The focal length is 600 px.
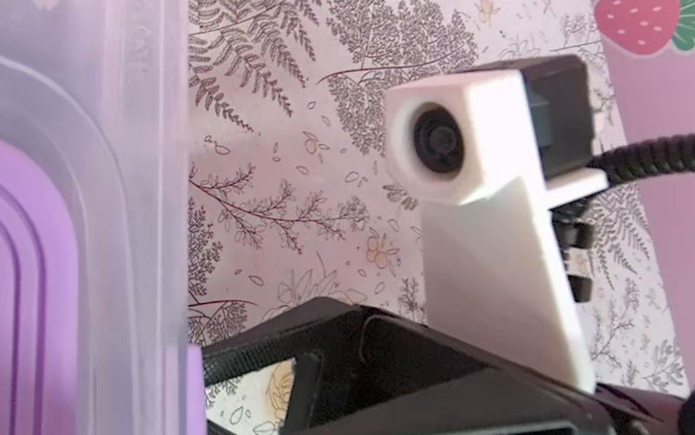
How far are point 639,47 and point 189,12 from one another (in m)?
0.50

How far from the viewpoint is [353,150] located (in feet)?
1.15

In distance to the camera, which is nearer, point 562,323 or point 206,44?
point 562,323

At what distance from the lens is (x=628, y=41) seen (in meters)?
0.66

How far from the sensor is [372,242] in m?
0.35

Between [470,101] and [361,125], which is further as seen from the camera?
[361,125]

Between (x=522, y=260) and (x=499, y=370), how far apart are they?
3.1cm

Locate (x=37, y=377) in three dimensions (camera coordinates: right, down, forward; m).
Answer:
(-0.059, 0.030, 0.106)

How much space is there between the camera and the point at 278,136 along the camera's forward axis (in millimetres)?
308

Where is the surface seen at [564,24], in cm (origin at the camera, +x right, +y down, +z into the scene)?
(16.2, -14.7, 55.9)

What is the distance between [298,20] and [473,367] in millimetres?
208

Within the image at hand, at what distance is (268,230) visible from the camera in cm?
29.6

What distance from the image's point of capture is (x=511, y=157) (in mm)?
181

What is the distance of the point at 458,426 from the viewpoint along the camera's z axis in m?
0.15

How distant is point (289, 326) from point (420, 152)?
6.4 centimetres

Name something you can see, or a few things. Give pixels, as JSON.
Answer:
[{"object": "purple handle", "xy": [16, 279]}]

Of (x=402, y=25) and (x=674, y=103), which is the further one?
(x=674, y=103)

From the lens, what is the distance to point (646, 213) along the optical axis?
0.67 m
